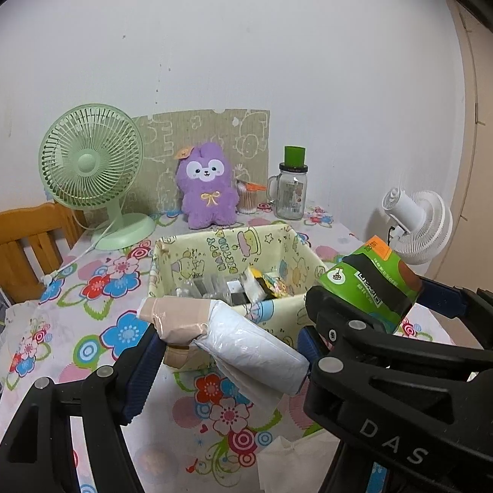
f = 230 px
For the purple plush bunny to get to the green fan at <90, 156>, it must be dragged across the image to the left.
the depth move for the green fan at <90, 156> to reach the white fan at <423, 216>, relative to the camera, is farther
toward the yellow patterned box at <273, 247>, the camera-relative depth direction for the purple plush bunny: closer
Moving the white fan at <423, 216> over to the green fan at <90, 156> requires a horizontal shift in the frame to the left.
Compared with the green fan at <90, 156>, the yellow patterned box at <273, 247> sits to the right in the photo.
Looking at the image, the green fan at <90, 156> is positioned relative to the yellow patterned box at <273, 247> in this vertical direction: up.
